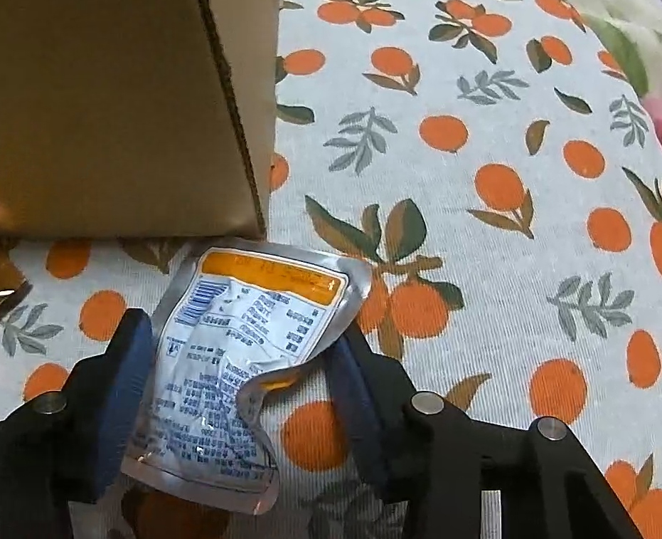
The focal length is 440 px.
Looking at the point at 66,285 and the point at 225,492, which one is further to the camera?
the point at 66,285

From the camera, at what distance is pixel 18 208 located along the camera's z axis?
125 mm

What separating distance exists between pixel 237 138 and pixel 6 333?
0.116 metres

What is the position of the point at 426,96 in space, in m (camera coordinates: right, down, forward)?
(0.046, -0.075, 0.182)

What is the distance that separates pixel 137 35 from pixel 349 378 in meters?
0.089

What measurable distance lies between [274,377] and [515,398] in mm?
74

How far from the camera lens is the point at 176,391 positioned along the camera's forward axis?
0.378 feet

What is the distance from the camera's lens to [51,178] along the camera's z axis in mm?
111

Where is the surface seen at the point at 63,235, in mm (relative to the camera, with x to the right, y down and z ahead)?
(-100, -11, 142)

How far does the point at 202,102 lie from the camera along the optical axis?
0.091 m

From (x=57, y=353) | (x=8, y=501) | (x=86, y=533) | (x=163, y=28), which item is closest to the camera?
(x=8, y=501)

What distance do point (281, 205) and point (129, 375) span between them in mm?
85

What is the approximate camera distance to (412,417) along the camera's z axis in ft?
0.268

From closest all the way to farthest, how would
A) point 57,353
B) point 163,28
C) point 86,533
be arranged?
point 163,28 → point 86,533 → point 57,353

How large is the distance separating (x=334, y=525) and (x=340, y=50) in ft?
0.656

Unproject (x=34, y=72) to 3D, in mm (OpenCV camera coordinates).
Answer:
(-66, -44, 75)

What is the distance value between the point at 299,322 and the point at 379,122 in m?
0.097

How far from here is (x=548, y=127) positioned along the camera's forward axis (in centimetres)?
17.2

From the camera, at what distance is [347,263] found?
13.1 cm

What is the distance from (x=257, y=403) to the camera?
114 millimetres

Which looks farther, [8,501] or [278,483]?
[278,483]

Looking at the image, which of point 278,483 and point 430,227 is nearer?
point 278,483

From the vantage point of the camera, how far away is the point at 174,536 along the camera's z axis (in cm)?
10.4
